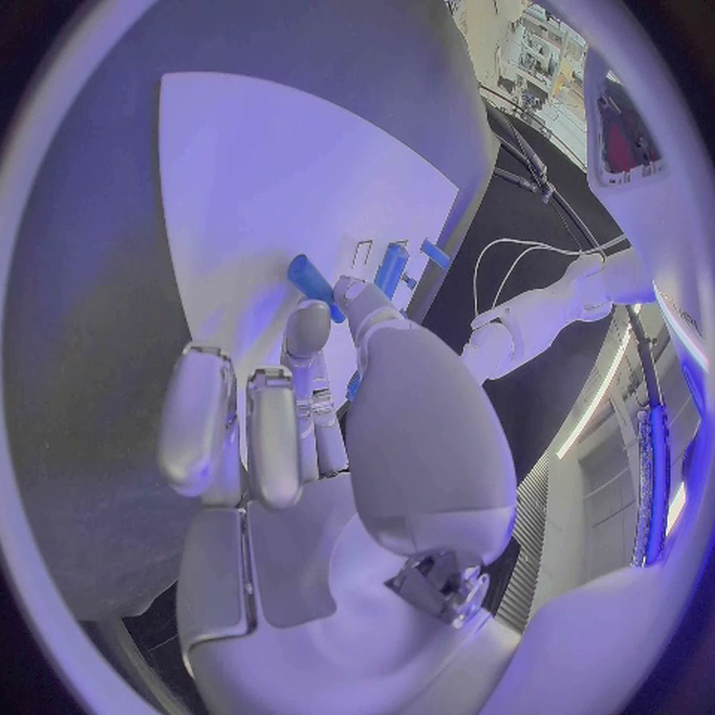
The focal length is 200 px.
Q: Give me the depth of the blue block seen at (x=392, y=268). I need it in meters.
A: 0.173 meters
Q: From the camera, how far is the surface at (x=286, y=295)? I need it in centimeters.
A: 12.7 centimeters
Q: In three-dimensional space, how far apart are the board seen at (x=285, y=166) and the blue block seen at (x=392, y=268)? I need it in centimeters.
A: 11.9 centimeters
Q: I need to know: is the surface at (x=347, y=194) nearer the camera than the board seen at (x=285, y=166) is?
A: no
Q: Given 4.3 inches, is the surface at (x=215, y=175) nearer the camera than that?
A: yes
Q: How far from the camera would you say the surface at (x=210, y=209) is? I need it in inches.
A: 2.4 inches
